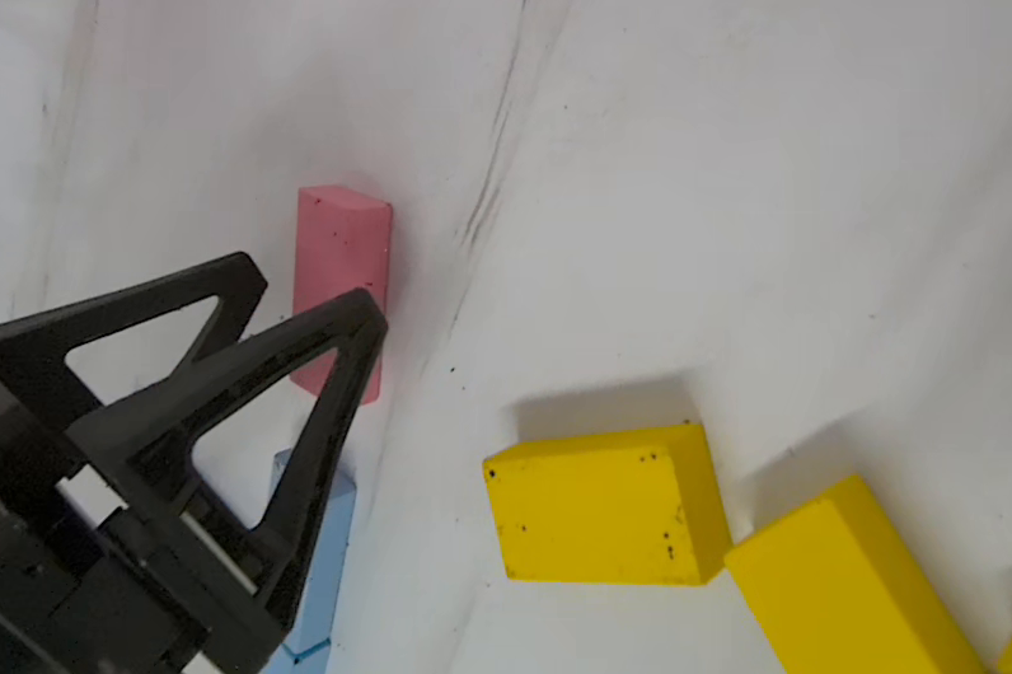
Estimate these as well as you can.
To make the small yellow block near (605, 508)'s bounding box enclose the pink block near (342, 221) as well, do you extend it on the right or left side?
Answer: left
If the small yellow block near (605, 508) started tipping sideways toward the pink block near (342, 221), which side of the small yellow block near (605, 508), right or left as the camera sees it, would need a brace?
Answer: left
